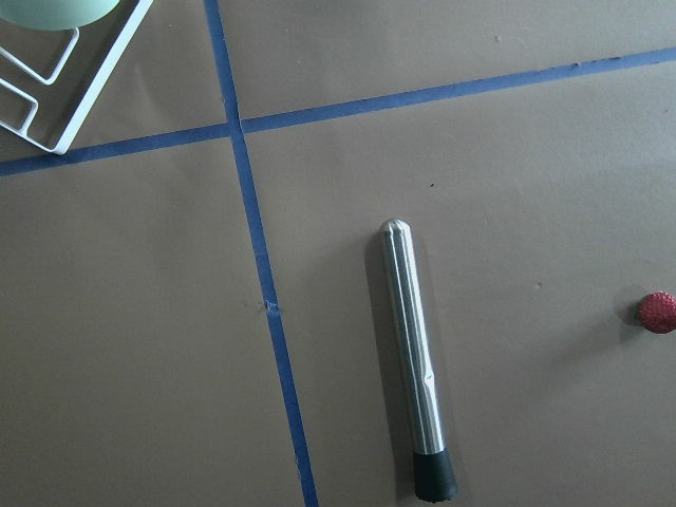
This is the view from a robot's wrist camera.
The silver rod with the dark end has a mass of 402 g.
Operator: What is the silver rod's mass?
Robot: The silver rod's mass is 402 g.
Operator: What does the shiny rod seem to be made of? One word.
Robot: Metal
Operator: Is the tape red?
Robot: No, it's blue.
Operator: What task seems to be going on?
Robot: A robot or hand-held gripper seems to be handling or sorting small objects on a taped surface.
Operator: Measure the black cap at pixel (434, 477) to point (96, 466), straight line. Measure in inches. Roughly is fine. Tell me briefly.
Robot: The real-world distance between the black cap at pixel (434, 477) and point (96, 466) is approximately 10 inches.
